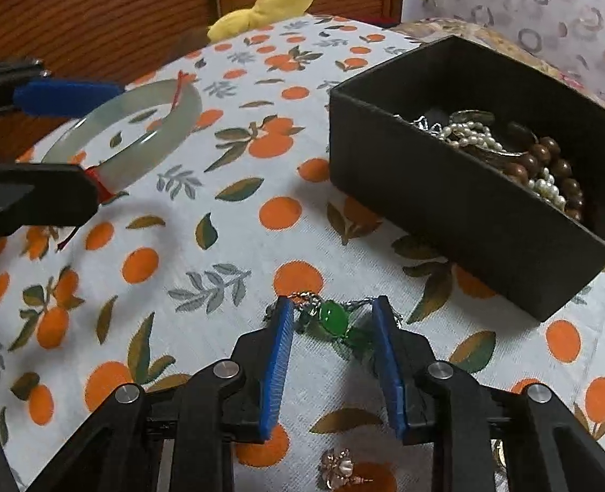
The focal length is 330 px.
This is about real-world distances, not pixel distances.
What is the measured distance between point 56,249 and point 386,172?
19.3 cm

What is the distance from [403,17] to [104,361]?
2338 millimetres

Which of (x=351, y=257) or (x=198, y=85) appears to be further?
(x=198, y=85)

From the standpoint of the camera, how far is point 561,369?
103 mm

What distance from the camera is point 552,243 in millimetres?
90

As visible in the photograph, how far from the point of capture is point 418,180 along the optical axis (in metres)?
0.123

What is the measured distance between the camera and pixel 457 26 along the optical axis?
0.970 metres

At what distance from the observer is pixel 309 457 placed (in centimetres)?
10.0

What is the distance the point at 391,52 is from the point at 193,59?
0.678 ft

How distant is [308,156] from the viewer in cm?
18.8

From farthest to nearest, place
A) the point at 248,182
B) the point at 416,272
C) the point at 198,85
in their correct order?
the point at 198,85
the point at 248,182
the point at 416,272

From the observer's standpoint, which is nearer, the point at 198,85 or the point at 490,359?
the point at 490,359

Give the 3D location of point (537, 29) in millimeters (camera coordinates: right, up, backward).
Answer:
(1293, 1208, -1202)

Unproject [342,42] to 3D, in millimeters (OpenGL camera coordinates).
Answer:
(38, 211, -297)

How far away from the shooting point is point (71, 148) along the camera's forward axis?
112mm

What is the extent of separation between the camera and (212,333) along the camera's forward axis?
0.131 m

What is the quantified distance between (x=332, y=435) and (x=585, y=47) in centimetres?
208.6

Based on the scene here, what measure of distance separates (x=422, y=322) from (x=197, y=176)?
0.144 meters

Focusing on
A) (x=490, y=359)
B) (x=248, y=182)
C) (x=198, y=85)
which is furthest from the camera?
(x=198, y=85)

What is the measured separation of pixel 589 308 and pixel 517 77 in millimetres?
145

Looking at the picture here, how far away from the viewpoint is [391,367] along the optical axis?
0.083 metres

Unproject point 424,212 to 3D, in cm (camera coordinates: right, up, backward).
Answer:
(5.1, 1.4, -13.3)

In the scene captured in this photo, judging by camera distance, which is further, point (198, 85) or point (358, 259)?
point (198, 85)
